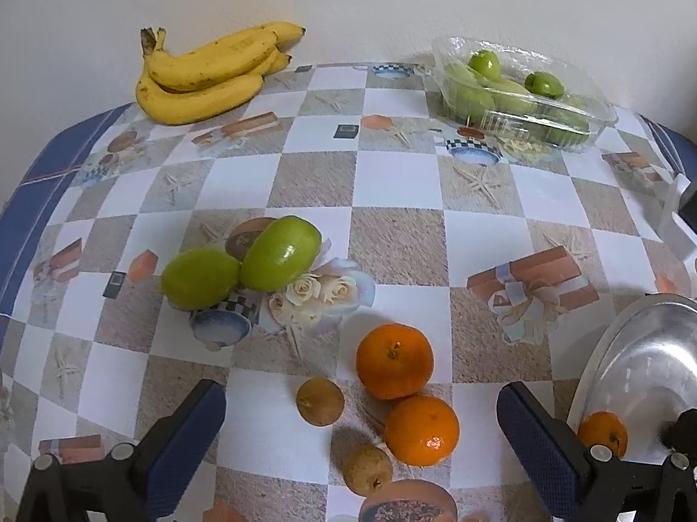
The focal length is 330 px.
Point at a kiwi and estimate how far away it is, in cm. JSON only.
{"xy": [318, 398], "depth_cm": 15.3}
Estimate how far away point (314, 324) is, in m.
0.193
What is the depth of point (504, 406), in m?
0.100
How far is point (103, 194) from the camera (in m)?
0.265
